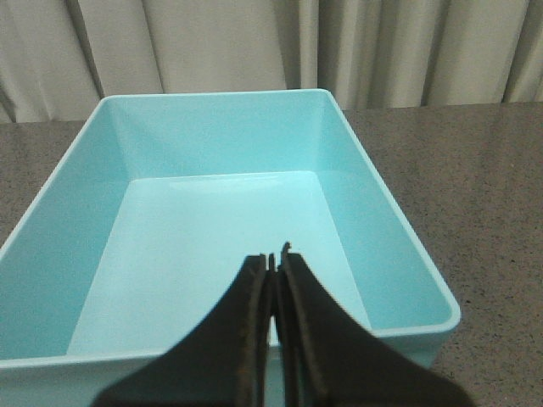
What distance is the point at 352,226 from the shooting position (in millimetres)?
352

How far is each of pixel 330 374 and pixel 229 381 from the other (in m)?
0.01

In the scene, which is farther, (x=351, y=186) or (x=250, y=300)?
(x=351, y=186)

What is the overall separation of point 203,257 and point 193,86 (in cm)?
33.1

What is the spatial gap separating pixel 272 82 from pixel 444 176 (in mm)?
283

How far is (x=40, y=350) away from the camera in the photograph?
0.860 ft

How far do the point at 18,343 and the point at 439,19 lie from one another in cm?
65.1

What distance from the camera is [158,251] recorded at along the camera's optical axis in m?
0.38

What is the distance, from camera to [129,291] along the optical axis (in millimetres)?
342

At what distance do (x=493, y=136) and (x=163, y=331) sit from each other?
0.50 m

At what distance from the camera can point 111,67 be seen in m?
0.58

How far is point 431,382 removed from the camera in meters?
0.06

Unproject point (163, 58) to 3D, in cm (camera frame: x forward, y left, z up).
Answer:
(59.9, 15.6, 18.0)

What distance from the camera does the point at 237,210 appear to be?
1.422 ft

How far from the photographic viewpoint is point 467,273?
0.36 metres

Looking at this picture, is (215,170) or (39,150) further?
(39,150)

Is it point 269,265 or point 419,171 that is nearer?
point 269,265

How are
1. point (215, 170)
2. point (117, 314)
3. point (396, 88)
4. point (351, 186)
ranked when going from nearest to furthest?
1. point (117, 314)
2. point (351, 186)
3. point (215, 170)
4. point (396, 88)

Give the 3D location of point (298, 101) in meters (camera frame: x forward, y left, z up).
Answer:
(0.449, -0.028, 0.090)

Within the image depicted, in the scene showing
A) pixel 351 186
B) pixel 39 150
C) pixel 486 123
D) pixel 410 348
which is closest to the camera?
pixel 410 348

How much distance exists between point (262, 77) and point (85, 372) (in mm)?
504

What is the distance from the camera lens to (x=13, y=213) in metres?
0.44

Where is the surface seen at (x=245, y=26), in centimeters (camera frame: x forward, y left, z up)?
(57.6, 3.7, 21.8)
